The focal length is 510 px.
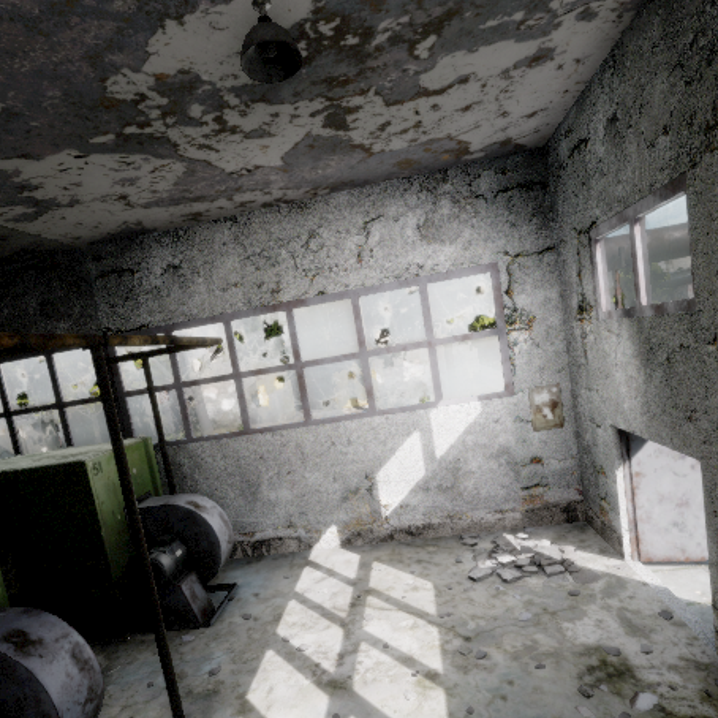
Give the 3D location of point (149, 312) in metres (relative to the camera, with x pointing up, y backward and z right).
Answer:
(0.91, -10.32, -4.30)

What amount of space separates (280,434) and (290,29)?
696cm

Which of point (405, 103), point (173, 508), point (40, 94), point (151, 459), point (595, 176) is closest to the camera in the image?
point (40, 94)

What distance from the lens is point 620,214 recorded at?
6.85m

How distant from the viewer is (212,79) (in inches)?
216

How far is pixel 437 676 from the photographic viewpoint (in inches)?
223

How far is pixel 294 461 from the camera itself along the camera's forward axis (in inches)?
399

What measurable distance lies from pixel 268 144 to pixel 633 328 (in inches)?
213

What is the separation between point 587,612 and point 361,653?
3.07 metres

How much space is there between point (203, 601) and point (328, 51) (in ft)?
25.6

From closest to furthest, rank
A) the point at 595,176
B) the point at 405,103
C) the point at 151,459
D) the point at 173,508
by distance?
the point at 405,103, the point at 595,176, the point at 173,508, the point at 151,459

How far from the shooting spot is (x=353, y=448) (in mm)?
10019

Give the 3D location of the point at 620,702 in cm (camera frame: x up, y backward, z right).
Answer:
(-351, -491, 266)

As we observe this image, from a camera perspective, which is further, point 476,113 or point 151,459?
point 151,459

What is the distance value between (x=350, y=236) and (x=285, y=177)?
5.78 feet

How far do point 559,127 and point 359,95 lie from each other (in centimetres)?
389

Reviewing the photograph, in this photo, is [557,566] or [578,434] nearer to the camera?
[557,566]

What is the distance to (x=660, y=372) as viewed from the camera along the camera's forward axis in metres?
6.13

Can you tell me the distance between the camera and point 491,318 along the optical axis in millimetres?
15462

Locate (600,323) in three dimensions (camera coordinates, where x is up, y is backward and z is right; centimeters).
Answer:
(48, -782, 356)

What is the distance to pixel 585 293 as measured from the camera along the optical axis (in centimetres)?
828

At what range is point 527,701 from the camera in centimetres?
509
